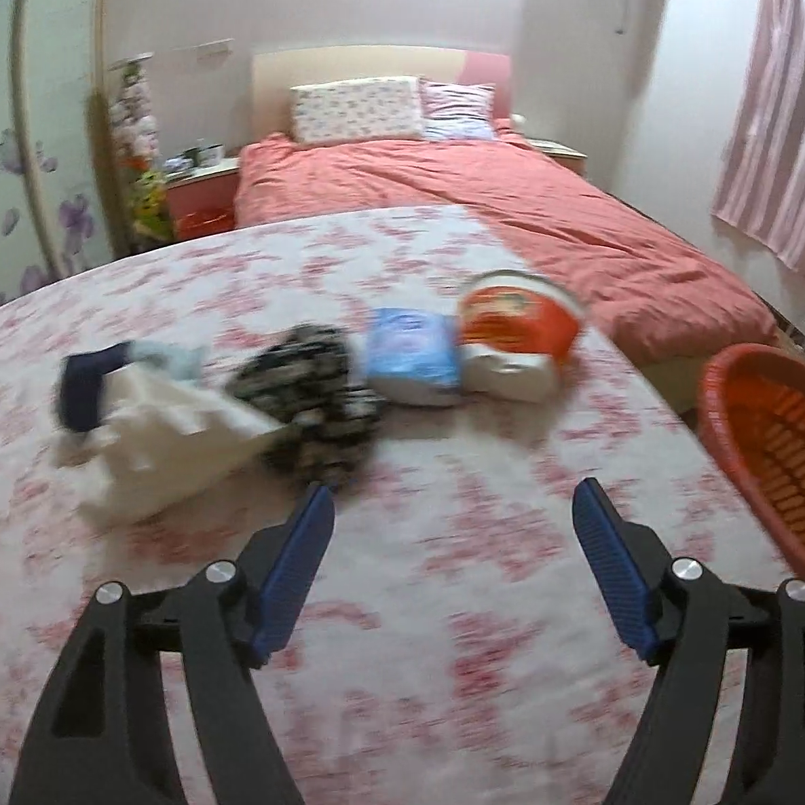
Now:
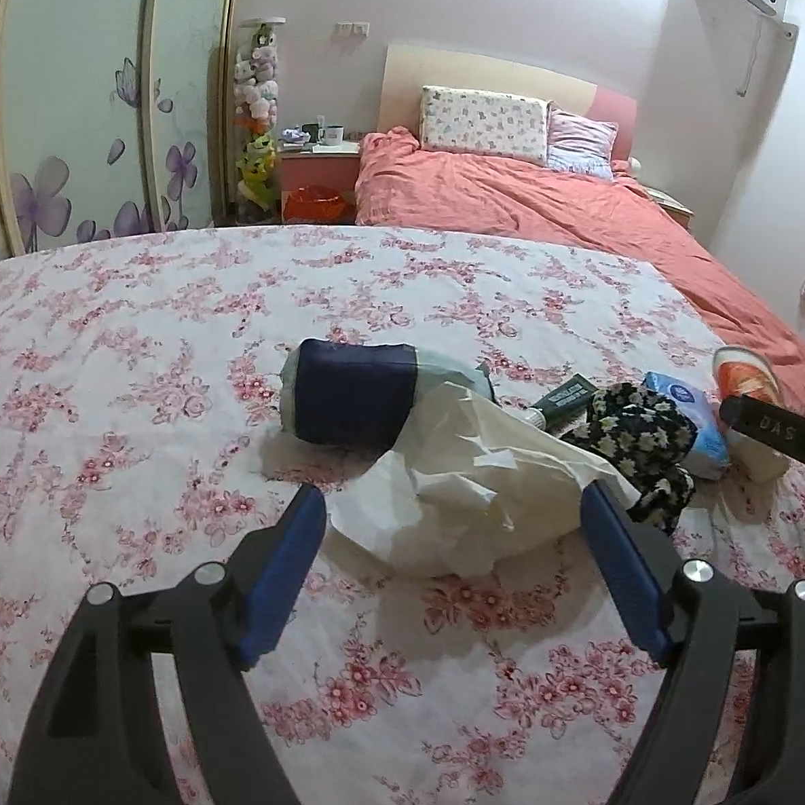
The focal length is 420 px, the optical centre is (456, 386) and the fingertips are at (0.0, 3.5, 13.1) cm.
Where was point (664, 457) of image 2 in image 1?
[308, 387]
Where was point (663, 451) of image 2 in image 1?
[302, 381]
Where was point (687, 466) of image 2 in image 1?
[389, 394]
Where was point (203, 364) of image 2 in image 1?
[34, 393]
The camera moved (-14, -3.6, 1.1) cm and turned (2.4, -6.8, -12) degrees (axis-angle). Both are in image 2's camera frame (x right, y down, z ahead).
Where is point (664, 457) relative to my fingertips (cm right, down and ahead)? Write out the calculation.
Match in image 1: (308, 387)
Lens distortion: too large to triangulate
Depth: about 17.6 cm
Right of the camera: about 9.7 cm
Down from the camera: about 3.3 cm
Offset = (right, down, depth) - fingertips = (9.7, 3.3, 17.6) - (0.0, 3.5, 13.1) = (9.7, -0.2, 4.5) cm
Between the fingers? no
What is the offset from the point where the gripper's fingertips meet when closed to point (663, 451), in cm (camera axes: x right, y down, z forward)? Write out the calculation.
Match in image 1: (302, 381)
Lens distortion: too large to triangulate
Depth: about 17.5 cm
Right of the camera: about 9.6 cm
Down from the camera: about 3.0 cm
Offset = (right, down, depth) - fingertips = (9.6, 3.0, 17.5) - (0.0, 3.5, 13.1) = (9.6, -0.5, 4.4) cm
Between the fingers? no
